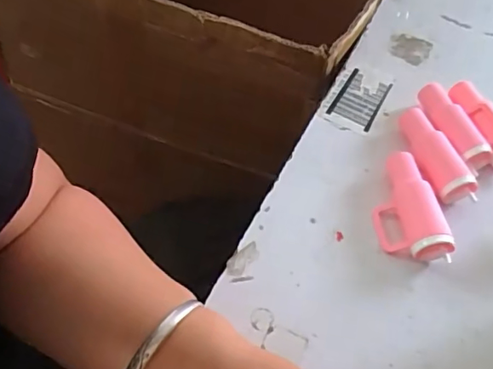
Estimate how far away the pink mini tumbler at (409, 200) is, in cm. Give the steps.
Edge pixels: (399, 151), (448, 262)
True size ≈ 8.8 cm
Size in the image = sqrt((448 - 399)^2 + (262 - 151)^2) = 121 px
Focal length ≈ 520 px
Distance from the camera = focal length * true size / size in the image = 520 * 8.8 / 121 = 37.8 cm
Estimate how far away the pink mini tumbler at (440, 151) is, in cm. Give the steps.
Edge pixels: (409, 108), (473, 198)
True size ≈ 8.7 cm
Size in the image = sqrt((473 - 409)^2 + (198 - 108)^2) = 110 px
Distance from the camera = focal length * true size / size in the image = 520 * 8.7 / 110 = 41.1 cm
